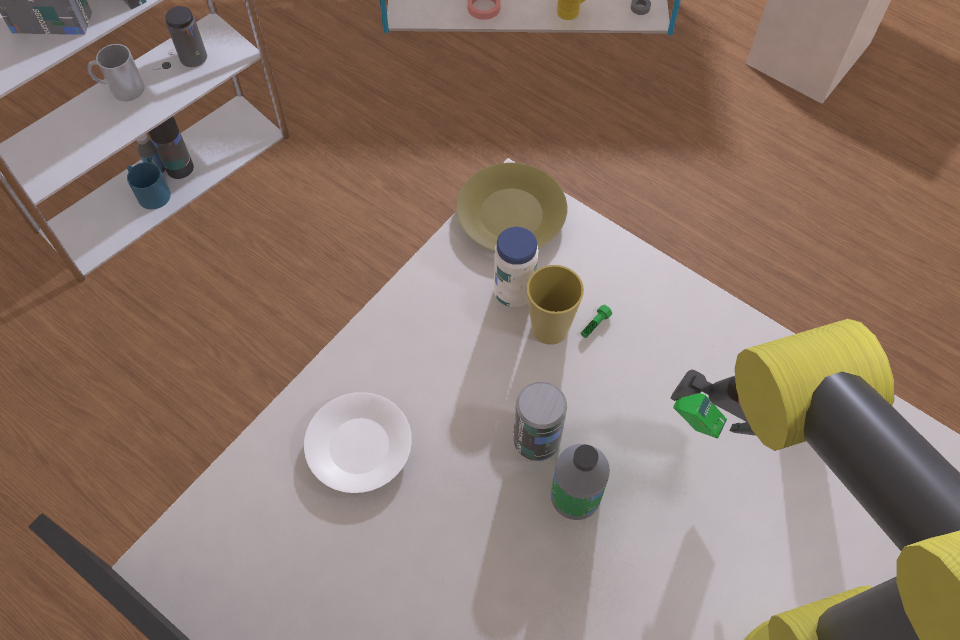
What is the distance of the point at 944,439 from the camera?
1.341m

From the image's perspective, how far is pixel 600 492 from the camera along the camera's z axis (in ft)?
3.980

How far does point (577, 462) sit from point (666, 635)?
10.11 inches

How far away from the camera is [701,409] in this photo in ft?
3.950

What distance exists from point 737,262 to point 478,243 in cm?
126.2

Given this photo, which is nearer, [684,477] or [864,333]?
[864,333]

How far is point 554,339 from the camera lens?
1396mm

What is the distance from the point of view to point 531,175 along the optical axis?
1543 millimetres

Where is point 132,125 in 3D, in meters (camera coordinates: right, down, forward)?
(-0.847, -0.474, 2.347)

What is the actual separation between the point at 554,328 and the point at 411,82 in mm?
1675

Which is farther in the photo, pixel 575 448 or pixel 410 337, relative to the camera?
pixel 410 337

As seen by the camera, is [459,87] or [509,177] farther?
[459,87]

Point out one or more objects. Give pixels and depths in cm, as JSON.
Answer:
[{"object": "can", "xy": [539, 420], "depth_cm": 122.3}, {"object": "cup", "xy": [554, 297], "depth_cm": 140.4}]

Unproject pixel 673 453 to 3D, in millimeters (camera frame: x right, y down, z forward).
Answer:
(268, 185, 1331)

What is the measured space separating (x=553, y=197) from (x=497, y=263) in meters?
0.219

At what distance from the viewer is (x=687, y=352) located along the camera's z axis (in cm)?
140.7

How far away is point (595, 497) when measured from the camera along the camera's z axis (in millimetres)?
1217

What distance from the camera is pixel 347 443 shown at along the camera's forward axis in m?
1.334
